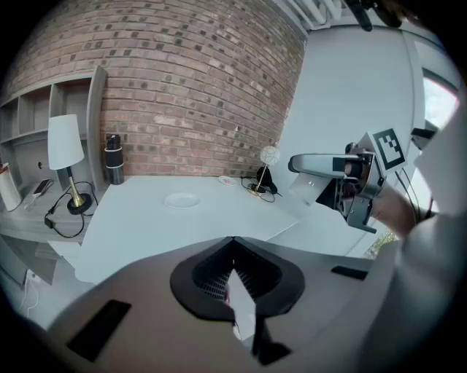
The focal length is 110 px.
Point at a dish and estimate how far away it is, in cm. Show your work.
Location: (181, 200)
Opposite edges: (165, 200), (200, 200)
Apparent span = 200 − 165 = 35 px
Actual span ≈ 16.9 cm
Distance from the camera = focal length × actual span ÷ apparent span = 110 × 16.9 ÷ 35 = 53.1 cm
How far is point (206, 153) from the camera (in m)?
0.750
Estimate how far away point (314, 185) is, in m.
0.148
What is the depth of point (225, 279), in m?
0.091
